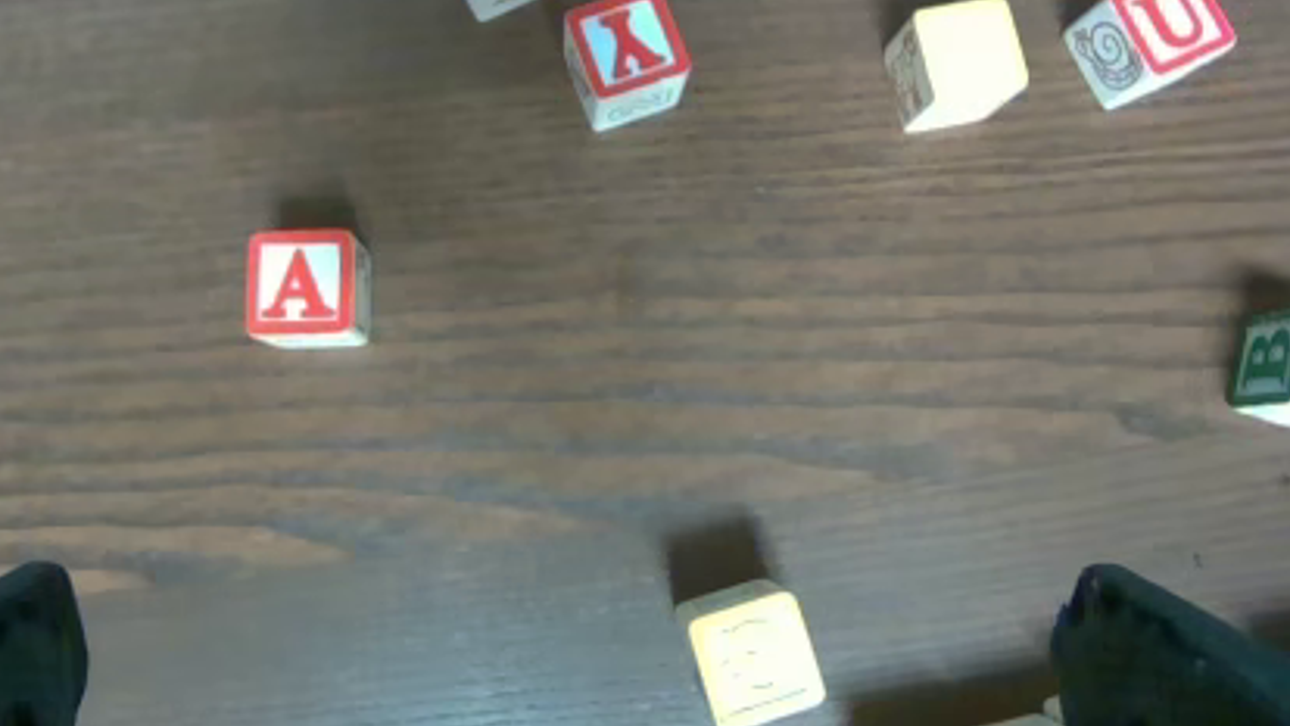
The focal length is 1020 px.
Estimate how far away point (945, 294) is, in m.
0.32
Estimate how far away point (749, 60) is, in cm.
33.6
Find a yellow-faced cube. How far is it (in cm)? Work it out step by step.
Location: (746, 621)
Edge pixels: (731, 591), (774, 718)
Size in the image = sqrt((774 - 731)^2 + (718 - 591)^2) = 134 px
Actual size ≈ 3.4 cm
Distance = focal length * actual size / size in the image = 1020 * 3.4 / 134 = 25.9 cm
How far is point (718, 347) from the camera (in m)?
0.32
